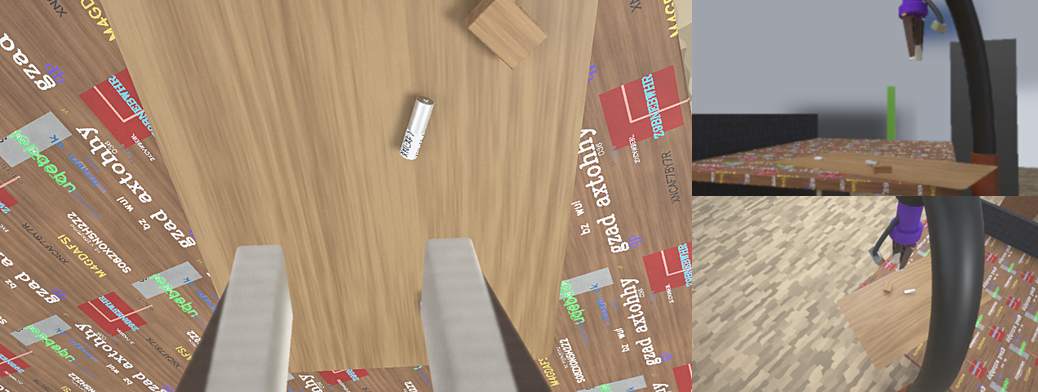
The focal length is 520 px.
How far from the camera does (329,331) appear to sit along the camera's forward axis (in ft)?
1.864

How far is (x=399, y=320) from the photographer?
1.813 feet

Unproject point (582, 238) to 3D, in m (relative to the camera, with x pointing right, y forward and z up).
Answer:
(0.219, 0.479, -0.039)

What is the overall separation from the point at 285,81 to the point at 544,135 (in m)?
0.213

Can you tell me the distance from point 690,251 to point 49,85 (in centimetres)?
57.8

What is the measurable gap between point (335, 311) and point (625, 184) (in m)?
0.303

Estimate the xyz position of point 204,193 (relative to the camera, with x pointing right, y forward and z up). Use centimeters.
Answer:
(-12.7, 46.7, 0.3)

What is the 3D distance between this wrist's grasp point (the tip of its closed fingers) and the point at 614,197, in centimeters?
42.8

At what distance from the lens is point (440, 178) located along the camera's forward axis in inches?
17.61

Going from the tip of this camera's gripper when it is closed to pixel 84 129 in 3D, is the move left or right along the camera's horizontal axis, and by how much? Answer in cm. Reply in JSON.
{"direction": "left", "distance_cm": 22.2}

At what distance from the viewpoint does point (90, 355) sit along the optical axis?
24.10 inches

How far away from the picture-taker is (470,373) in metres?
0.067

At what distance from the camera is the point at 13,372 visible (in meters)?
0.638

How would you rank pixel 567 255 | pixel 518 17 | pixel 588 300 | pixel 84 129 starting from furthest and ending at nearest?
pixel 588 300 → pixel 567 255 → pixel 84 129 → pixel 518 17

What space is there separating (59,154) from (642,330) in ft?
1.962

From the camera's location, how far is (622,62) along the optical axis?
0.384 metres

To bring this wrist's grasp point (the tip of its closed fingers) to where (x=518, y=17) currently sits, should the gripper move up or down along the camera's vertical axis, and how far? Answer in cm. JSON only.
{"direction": "up", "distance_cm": 13.5}

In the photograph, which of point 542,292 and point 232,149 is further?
point 542,292

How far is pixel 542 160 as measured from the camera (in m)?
0.433

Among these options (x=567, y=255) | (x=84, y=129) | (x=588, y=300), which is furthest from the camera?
(x=588, y=300)

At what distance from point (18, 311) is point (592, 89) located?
61.3 cm

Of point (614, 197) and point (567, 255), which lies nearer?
point (614, 197)

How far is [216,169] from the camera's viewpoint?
1.482 ft

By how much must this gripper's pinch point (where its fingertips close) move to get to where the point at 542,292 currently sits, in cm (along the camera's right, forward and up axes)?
(19.4, 42.5, -8.1)

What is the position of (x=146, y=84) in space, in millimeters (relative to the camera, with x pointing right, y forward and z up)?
(-157, 409, 88)

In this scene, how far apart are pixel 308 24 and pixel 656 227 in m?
0.357
